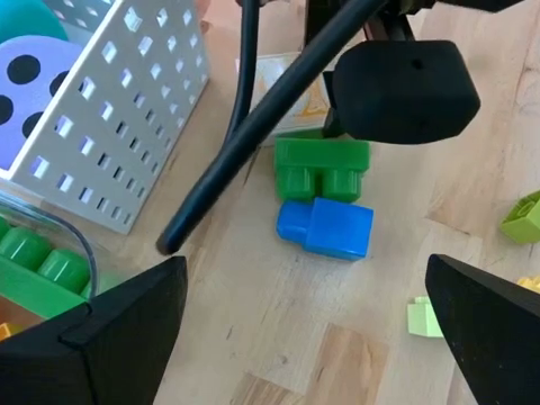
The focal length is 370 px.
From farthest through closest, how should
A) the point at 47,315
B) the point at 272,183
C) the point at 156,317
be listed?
1. the point at 272,183
2. the point at 47,315
3. the point at 156,317

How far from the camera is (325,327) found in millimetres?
241

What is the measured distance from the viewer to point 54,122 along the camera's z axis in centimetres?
15.1

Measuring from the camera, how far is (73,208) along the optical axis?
0.607 ft

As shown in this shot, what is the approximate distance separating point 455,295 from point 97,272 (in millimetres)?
228

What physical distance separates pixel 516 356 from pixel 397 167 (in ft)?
0.70

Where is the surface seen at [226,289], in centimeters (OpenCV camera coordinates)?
(-2.9, 5.9, 24.8)

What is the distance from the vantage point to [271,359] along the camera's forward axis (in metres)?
0.24

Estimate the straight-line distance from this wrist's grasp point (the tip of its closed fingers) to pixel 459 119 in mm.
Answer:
109

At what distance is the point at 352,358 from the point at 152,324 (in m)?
0.19

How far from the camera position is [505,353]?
7.4cm

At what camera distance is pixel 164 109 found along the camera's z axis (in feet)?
0.78

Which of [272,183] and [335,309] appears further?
[272,183]

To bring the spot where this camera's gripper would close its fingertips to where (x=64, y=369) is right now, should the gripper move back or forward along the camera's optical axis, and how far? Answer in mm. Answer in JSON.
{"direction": "back", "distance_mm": 54}

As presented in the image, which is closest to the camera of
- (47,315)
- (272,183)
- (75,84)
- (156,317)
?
(156,317)

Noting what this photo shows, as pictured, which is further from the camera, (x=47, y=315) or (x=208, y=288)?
(x=208, y=288)

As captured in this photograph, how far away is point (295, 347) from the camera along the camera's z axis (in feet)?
0.78

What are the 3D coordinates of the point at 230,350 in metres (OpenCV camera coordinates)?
(-0.026, 0.097, 0.237)

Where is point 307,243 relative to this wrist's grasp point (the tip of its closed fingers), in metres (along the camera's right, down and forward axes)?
(0.011, 0.005, 0.117)

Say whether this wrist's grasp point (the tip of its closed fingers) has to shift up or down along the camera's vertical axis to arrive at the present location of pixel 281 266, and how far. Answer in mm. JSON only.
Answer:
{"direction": "down", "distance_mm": 24}

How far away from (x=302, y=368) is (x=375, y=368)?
0.05m

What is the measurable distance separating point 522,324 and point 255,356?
19.3 centimetres

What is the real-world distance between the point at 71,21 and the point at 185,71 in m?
0.12

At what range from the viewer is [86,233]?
0.26m

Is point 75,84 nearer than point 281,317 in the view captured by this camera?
Yes

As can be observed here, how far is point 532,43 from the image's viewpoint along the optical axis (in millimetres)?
301

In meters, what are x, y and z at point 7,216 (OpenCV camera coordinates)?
(-0.185, 0.010, 0.258)
